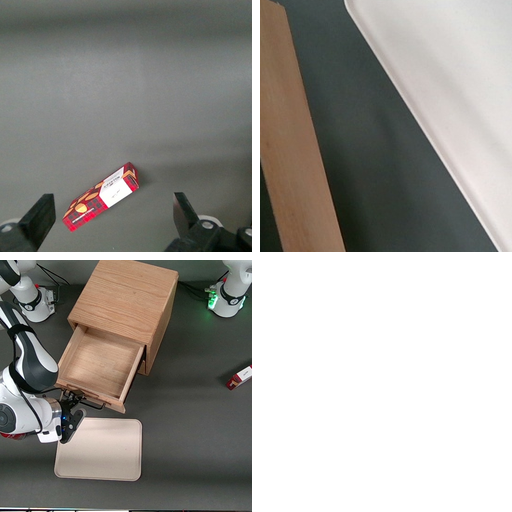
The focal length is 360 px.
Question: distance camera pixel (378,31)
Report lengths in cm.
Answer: around 38.3 centimetres

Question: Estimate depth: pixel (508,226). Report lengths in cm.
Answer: around 34.4 centimetres

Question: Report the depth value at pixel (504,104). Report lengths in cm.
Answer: around 34.0 centimetres

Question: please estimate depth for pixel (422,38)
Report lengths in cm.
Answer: around 36.6 centimetres

